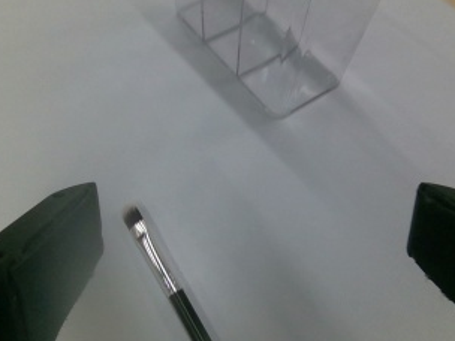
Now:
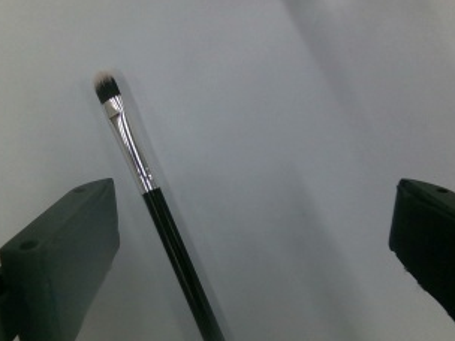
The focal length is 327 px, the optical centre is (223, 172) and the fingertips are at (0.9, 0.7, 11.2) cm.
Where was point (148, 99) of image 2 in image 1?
[165, 219]
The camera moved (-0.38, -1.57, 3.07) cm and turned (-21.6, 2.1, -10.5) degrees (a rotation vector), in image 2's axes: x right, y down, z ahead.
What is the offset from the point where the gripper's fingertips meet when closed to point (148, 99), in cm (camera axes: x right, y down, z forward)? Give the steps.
Match in image 1: (165, 219)
Lens distortion: small
Without the rotation = (165, 219) rotated by (21.6, -2.1, 10.5) degrees = (155, 81)
Parallax in y = 81 - 99 = -18 px
Pixels from centre = 81 - 172 = -91 px
Depth = (focal length * move down - pixels from centre * move ahead) / parallax = (327 * (-1.57) - (-91) * 3.07) / (-18) = (-513.39 - (-279.37)) / (-18) = -234.02 / (-18) = 13.0 cm
Right of the camera = (x - centre x) * depth / focal length = (148 - 223) * 13.0 / 327 = -3.0 cm
Down from the camera = (y - centre y) * depth / focal length = (99 - 172) * 13.0 / 327 = -2.9 cm
Offset = (right, down, depth) - fingertips = (-3.0, -2.9, 13.0) - (0.9, 0.7, 11.2) = (-3.9, -3.6, 1.8) cm
Between the fingers? no
